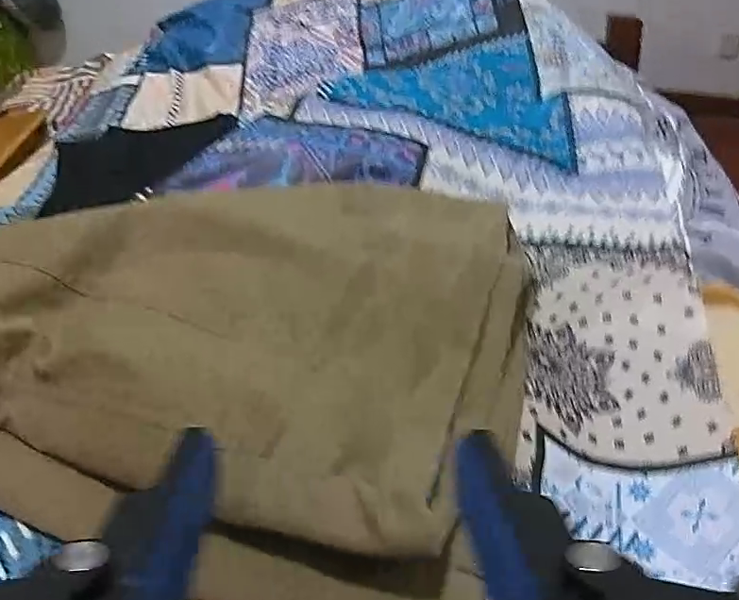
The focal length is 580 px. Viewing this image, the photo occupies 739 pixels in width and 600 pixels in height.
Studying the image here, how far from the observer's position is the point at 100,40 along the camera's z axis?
1601mm

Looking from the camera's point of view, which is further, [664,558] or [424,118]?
[424,118]

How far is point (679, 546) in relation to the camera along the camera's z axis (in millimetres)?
236

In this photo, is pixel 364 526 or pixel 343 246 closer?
pixel 364 526

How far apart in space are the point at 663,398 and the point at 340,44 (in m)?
0.660

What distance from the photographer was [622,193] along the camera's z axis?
0.483m

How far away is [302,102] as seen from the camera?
1.682 ft

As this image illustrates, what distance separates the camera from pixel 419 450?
0.724 ft

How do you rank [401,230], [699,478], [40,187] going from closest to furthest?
[699,478] < [401,230] < [40,187]

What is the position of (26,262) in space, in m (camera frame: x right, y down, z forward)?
(-0.163, -0.018, 0.244)

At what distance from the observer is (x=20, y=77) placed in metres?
1.077

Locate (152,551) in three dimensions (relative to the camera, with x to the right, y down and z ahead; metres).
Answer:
(-0.031, 0.037, 0.075)

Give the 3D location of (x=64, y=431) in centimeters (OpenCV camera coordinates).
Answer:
(-12.3, 5.4, 21.0)

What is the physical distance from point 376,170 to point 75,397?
1.005 feet

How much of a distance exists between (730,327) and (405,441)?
0.256 meters

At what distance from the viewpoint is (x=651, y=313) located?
35.6 cm

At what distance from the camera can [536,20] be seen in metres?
0.663

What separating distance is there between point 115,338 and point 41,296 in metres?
0.046

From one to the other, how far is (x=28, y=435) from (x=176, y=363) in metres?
0.071

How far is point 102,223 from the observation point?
26.7cm

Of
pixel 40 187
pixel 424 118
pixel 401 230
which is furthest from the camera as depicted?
pixel 40 187

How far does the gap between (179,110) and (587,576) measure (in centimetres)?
79.1

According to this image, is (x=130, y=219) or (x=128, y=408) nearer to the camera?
(x=128, y=408)
